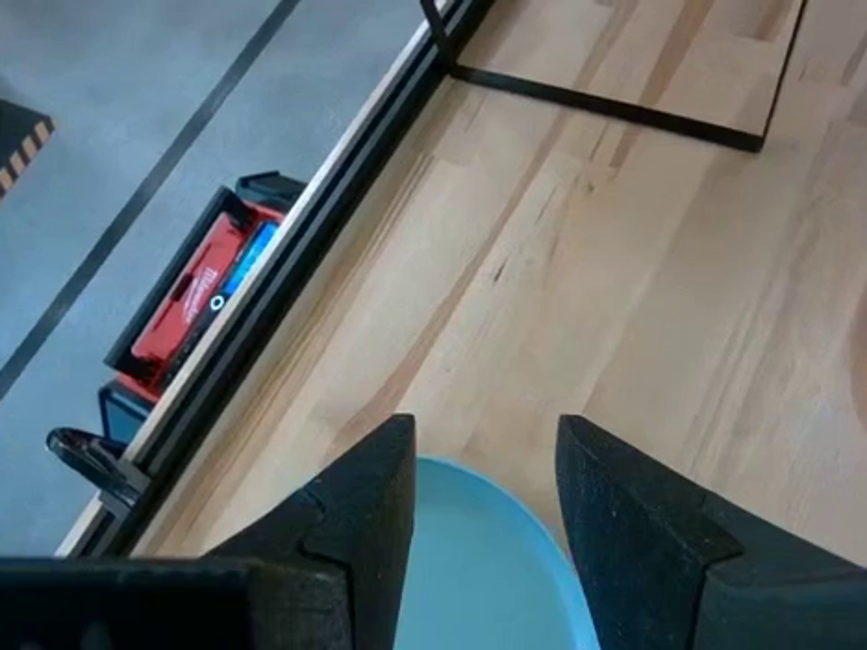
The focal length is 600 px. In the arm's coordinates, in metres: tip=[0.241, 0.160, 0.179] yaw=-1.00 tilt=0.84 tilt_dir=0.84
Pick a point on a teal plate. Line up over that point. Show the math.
Teal plate: pixel (482, 575)
Going straight down, the gripper lands at: (583, 555)
Offset right in the picture ≈ -0.046 m
Offset up in the picture ≈ -0.007 m
Picture right, in the arm's axes = (cos(yaw), sin(yaw)) = (cos(-1.00), sin(-1.00)) = (0.540, -0.841)
Picture up, in the arm's axes = (-sin(yaw), cos(yaw)) = (0.841, 0.540)
Move = offset right × picture right + offset up × picture up = -0.046 × (0.540, -0.841) + (-0.007) × (0.841, 0.540) = (-0.031, 0.035) m
New position = tip + move = (0.241, 0.160) + (-0.031, 0.035) = (0.210, 0.195) m
Length of the move = √((-0.031)² + 0.035²) = 0.047 m
Lined up already (within 0.02 m)? 0.047 ≥ 0.02, so no
